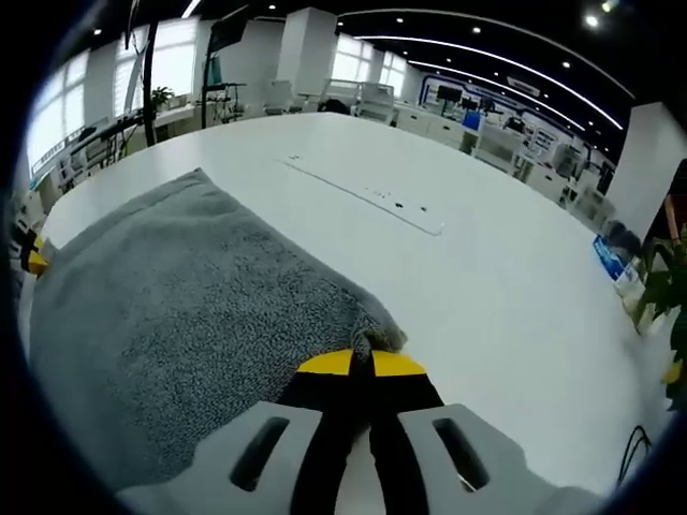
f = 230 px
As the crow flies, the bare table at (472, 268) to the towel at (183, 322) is 0.244 m.
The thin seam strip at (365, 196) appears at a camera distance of 0.278 m.
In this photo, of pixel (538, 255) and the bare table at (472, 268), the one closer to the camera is the bare table at (472, 268).
